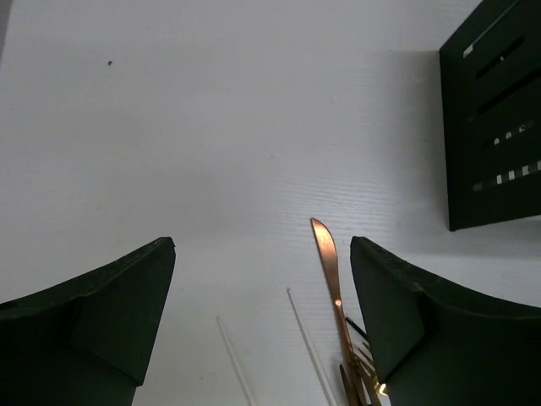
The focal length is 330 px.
Which way is the thin white chopstick at (313, 351) from the fingertips, left or right, and how far? Use a full sentence. In the left-right direction, the thin white chopstick at (313, 351) is displaced from the claw by 3.9 centimetres right.
What's the depth to the thin white chopstick at (313, 351)? Use a full sentence. The thin white chopstick at (313, 351) is at a depth of 27.2 centimetres.
